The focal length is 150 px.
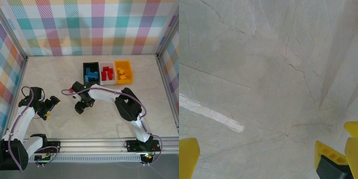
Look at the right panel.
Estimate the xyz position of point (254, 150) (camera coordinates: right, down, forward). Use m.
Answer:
(-0.020, 0.088, 0.210)

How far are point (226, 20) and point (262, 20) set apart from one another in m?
0.03

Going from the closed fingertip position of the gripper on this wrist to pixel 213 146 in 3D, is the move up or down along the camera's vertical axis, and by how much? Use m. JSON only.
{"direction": "down", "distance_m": 0.032}

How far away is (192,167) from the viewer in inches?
3.42

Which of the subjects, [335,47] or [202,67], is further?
[335,47]

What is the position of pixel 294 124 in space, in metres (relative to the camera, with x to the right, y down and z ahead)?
(0.040, 0.054, 0.225)

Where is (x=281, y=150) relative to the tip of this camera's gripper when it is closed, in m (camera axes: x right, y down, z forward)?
(0.019, 0.064, 0.145)

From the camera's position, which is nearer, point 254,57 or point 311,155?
point 254,57

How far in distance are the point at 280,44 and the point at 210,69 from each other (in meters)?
0.08

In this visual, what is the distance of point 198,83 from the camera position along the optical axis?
0.455 ft

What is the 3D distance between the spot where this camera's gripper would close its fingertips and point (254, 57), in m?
0.09

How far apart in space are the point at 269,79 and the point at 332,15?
10.9 cm

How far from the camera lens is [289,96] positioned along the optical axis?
0.20 m

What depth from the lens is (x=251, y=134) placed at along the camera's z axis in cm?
19.4

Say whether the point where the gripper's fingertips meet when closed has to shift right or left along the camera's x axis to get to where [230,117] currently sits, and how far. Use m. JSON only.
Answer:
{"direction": "left", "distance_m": 0.046}

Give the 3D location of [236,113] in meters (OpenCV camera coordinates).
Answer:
(-0.037, 0.027, 0.170)

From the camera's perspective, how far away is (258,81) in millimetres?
167

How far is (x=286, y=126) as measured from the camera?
8.60 inches

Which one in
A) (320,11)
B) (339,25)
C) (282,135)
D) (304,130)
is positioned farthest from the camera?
(304,130)

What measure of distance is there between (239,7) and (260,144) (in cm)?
17.1

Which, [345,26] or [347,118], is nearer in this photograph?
[345,26]

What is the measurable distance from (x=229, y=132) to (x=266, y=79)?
3.08 inches

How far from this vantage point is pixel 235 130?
0.18m

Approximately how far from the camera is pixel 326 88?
22.4 centimetres

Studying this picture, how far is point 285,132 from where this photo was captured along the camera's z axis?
22.5 cm

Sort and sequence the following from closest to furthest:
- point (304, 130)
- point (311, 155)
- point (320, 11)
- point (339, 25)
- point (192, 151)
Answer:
1. point (192, 151)
2. point (320, 11)
3. point (339, 25)
4. point (304, 130)
5. point (311, 155)

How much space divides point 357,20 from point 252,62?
15.9cm
